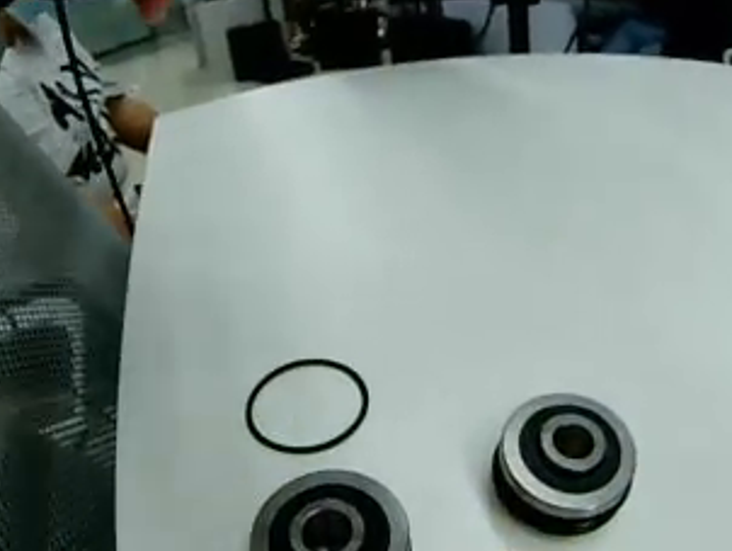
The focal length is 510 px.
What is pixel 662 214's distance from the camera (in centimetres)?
26.5

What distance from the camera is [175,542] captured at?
0.437 feet

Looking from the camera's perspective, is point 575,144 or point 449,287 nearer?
point 449,287

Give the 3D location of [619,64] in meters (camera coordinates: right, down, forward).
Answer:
(0.340, -0.291, 0.591)

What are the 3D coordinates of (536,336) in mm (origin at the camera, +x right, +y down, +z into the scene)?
(68, 23, 194)

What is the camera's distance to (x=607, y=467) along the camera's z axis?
12.4 centimetres

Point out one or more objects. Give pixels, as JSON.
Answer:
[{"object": "loose black rubber ring", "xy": [311, 406]}]

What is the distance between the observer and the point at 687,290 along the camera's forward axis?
0.688ft

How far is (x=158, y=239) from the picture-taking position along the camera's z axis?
0.28 metres

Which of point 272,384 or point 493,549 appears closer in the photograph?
point 493,549

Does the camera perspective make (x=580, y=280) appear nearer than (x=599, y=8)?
Yes

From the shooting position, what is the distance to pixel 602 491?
0.12 metres

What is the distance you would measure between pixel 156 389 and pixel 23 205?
13.5cm

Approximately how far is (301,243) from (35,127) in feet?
1.50

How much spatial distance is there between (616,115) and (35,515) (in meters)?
0.49

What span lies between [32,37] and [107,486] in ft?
2.07

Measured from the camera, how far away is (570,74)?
526 mm

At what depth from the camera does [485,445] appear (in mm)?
155
